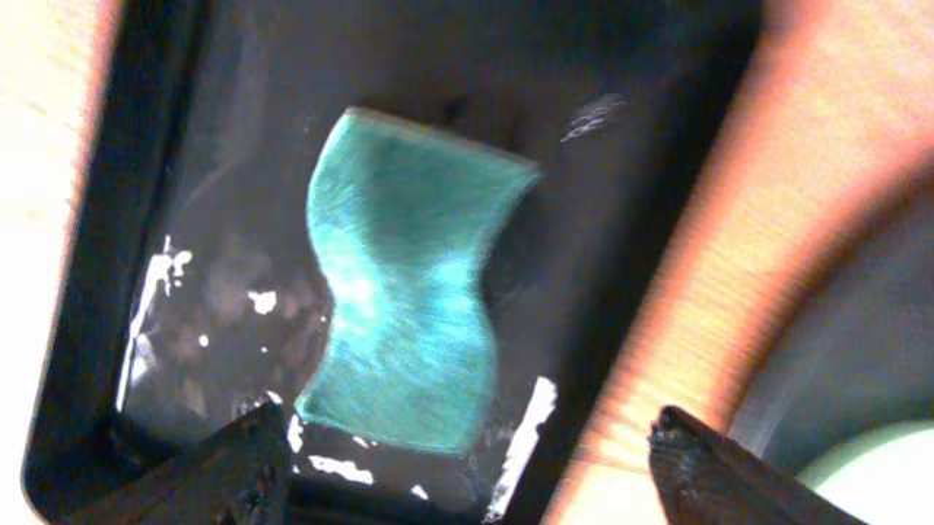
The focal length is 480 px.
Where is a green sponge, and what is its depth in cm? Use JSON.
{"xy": [416, 190], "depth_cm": 15.9}
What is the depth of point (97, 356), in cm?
17.2
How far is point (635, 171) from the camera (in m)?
0.189
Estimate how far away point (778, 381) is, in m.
0.214
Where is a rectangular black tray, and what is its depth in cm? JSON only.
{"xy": [601, 79], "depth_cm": 17.9}
